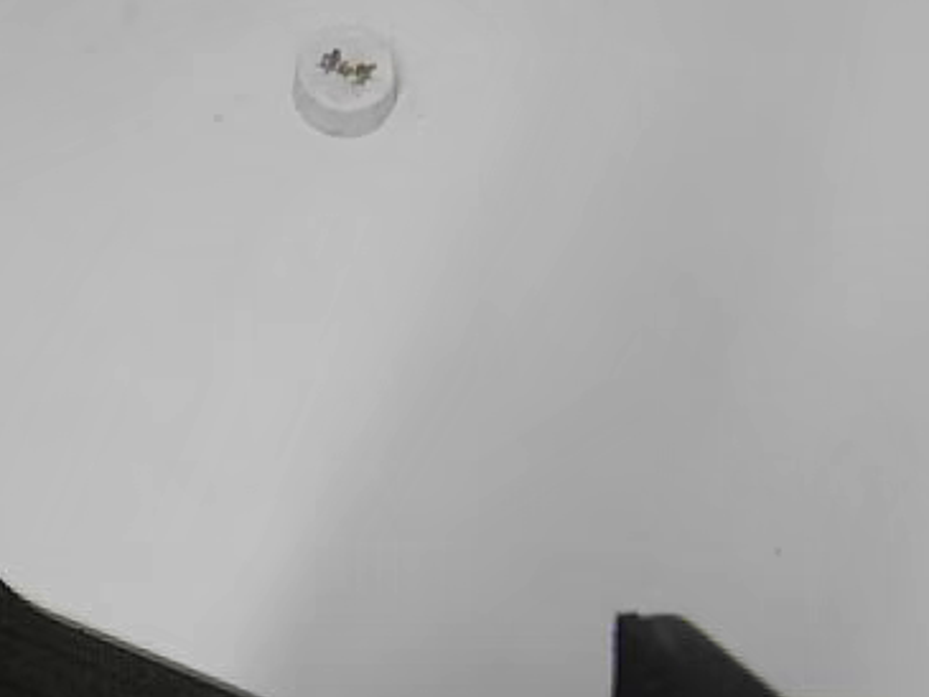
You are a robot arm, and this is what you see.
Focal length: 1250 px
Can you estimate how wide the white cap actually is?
The white cap: about 2.8 centimetres.
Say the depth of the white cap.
That's 34.9 centimetres.
